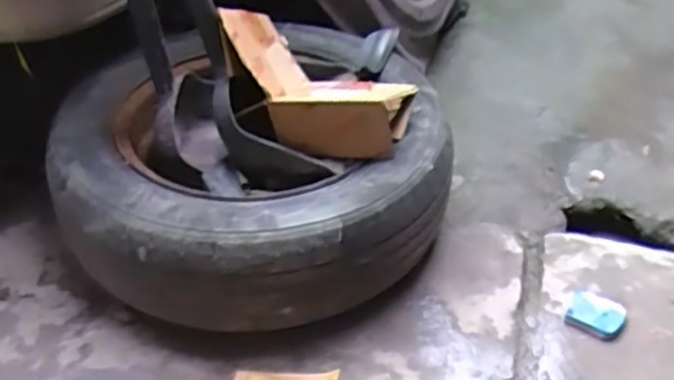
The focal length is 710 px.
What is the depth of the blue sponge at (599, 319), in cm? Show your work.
Endpoints: (570, 305), (624, 326)
Physical size ≈ 8.1 cm
Size in the image = sqrt((624 - 570)^2 + (326 - 305)^2) = 58 px
Distance from the camera = focal length * physical size / size in the image = 710 * 8.1 / 58 = 99.2 cm
